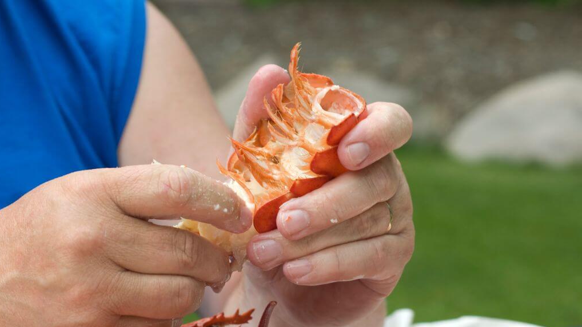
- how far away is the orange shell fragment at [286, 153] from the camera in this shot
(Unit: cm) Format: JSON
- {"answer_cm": 56.7}
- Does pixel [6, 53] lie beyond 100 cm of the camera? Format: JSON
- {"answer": false}
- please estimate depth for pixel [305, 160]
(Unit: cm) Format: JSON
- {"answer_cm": 55.6}
